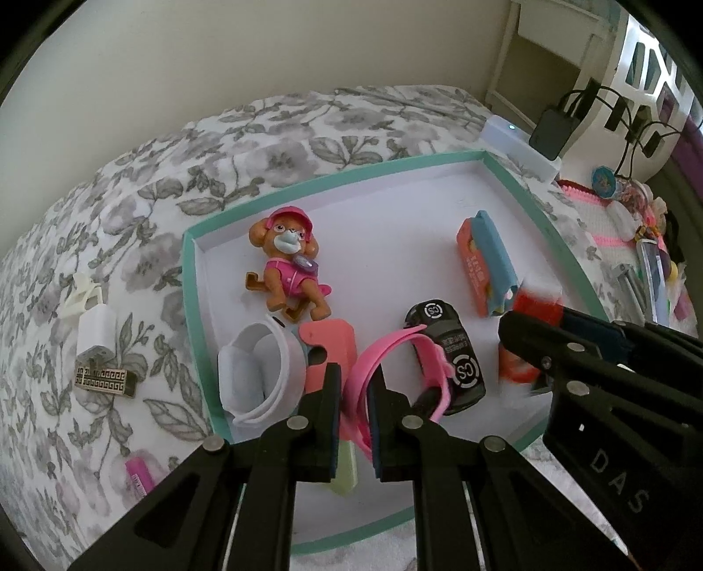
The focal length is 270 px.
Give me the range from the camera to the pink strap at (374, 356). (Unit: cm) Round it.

11 cm.

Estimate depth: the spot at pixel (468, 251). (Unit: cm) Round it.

18 cm.

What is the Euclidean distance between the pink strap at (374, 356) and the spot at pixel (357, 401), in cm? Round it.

2 cm.

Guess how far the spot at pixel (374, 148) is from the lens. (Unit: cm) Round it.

25 cm.

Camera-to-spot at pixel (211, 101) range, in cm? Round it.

31 cm.

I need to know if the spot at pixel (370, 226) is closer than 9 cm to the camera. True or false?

False.

